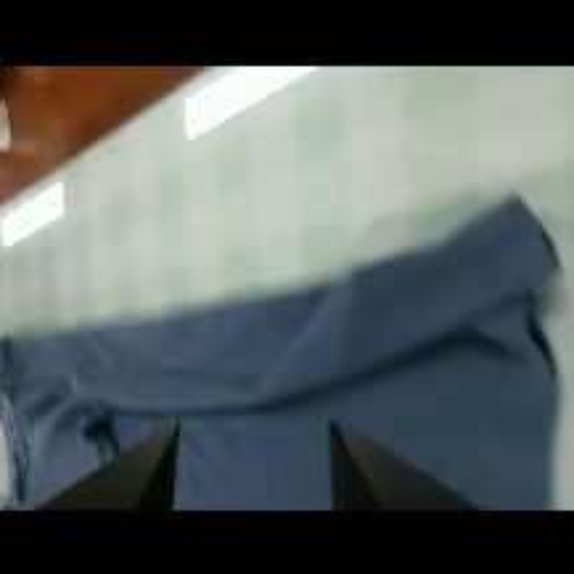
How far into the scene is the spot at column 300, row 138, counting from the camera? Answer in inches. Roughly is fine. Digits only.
15
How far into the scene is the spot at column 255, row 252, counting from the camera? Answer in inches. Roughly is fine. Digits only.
16
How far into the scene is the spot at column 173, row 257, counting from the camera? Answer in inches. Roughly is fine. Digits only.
19
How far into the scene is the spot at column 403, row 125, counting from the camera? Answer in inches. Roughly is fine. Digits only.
13
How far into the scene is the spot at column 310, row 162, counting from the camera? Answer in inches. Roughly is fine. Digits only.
15
